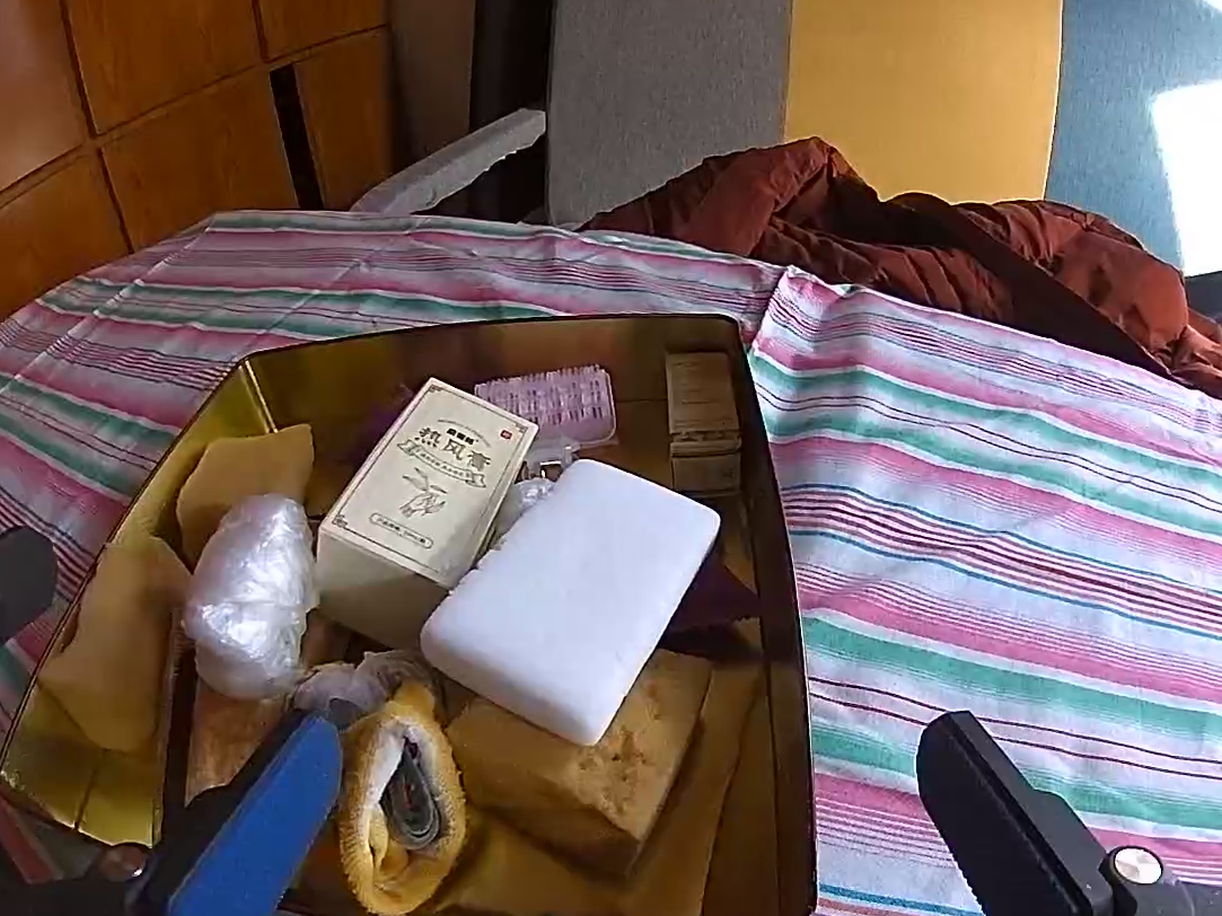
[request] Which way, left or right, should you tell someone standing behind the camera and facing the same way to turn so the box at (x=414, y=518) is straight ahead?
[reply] left
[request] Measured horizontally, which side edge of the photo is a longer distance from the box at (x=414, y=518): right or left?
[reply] right
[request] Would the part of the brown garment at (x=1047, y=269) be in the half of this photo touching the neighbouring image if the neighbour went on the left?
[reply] no
